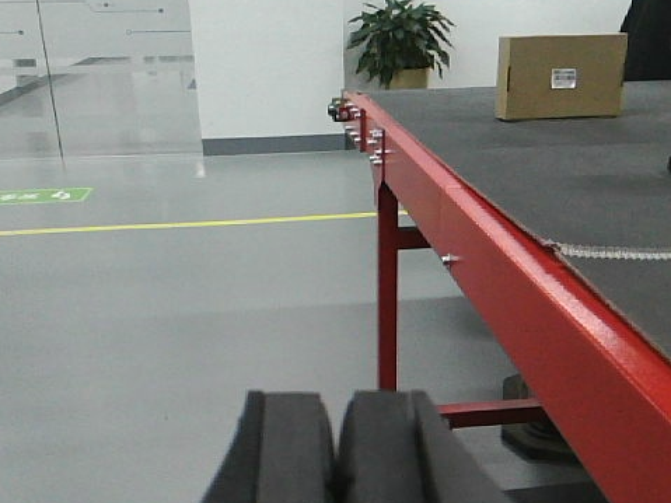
- What's the camera depth reading for the surface at (590, 203)?
- Roughly 2.5 ft from the viewpoint.
- Compare the red-framed table located at (505, 262) with the package located at (561, 76): which one is closer to the camera?
- The red-framed table is closer.
- Straight-line distance, the red-framed table located at (505, 262) to the package located at (561, 76)?
- Around 1.8 ft.
- Need to know the nearer one: the surface at (175, 227) or the surface at (621, 109).
- The surface at (621, 109), I think.
